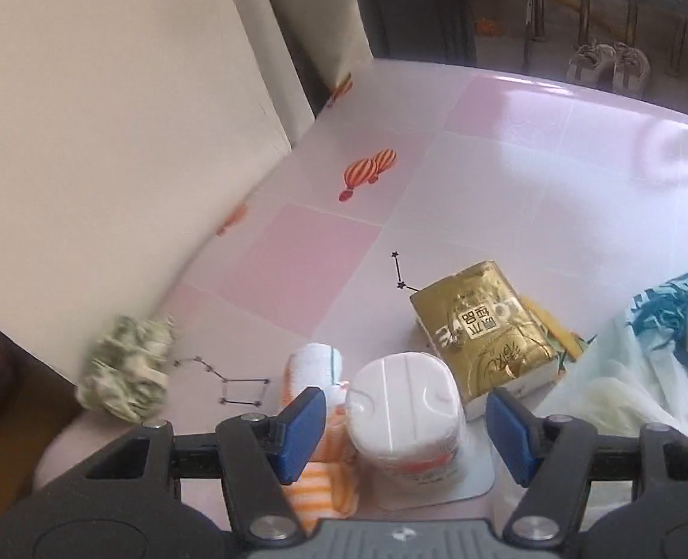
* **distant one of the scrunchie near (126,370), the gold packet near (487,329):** The scrunchie.
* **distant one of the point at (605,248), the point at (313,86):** The point at (313,86).
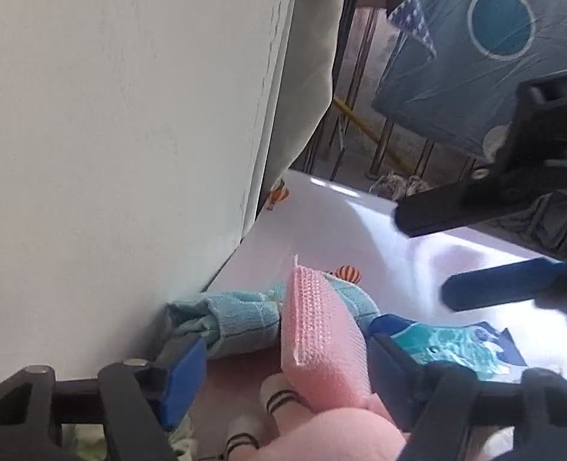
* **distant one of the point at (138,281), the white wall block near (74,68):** The point at (138,281).
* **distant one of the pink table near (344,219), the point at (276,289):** The pink table near (344,219).
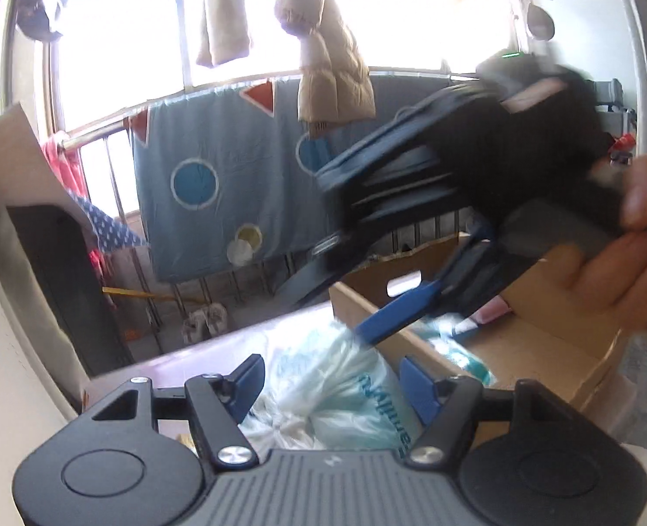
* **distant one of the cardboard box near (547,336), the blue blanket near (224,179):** The blue blanket.
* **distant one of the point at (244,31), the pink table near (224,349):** The point at (244,31).
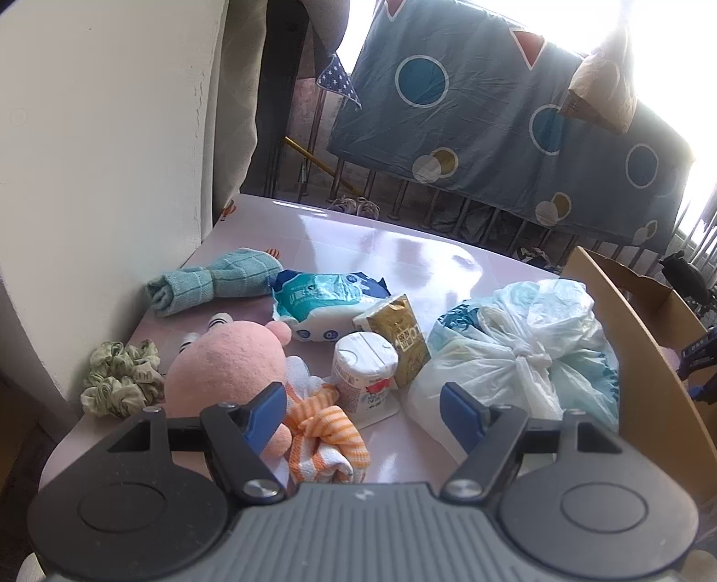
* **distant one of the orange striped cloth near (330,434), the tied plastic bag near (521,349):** The tied plastic bag.
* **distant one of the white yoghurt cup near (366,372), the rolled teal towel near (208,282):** The rolled teal towel.
